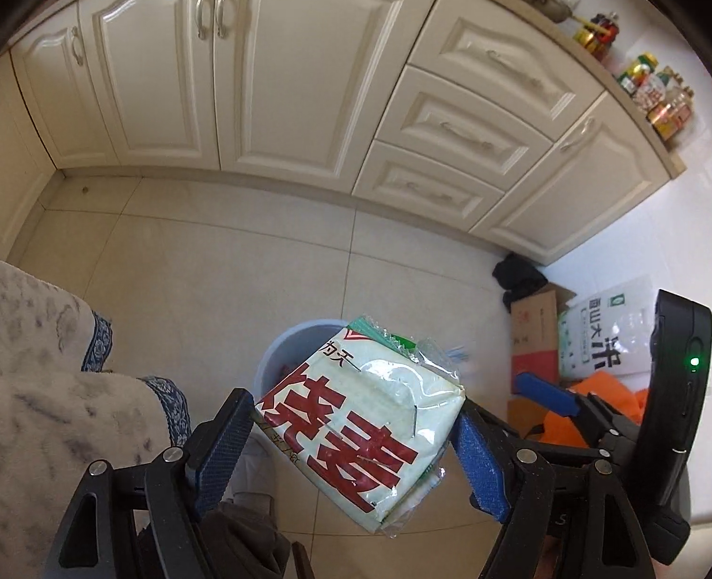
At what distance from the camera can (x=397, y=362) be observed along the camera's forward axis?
0.348ft

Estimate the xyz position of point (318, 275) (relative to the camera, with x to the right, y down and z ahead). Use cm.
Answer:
(-9.7, -3.6, 78.9)

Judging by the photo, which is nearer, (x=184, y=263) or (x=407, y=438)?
(x=407, y=438)

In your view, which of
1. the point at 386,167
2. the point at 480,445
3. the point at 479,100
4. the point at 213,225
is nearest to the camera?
the point at 480,445

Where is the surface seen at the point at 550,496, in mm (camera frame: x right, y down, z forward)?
(48, 48, 48)

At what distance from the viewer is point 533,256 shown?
879 millimetres

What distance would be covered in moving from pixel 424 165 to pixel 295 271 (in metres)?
0.418

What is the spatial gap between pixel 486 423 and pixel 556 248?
3.130ft

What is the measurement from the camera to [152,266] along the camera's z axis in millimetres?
682

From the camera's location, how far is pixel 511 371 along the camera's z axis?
83.6 centimetres

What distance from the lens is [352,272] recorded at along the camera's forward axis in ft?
2.679

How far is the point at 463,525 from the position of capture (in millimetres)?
607

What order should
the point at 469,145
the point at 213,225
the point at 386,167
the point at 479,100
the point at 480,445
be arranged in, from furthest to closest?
the point at 213,225, the point at 386,167, the point at 469,145, the point at 479,100, the point at 480,445

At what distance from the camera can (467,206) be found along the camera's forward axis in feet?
2.437

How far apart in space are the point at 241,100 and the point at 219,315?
50.6 cm

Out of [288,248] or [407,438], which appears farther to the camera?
[288,248]

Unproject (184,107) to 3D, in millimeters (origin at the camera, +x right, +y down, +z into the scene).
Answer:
(-374, -421, 502)

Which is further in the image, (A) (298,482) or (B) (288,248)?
(B) (288,248)

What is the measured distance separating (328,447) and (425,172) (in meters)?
0.679

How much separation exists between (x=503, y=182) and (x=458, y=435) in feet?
2.289

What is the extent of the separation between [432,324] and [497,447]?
30.28 inches

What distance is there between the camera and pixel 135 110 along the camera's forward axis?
1.568 ft

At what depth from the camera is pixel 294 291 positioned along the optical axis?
0.757 m
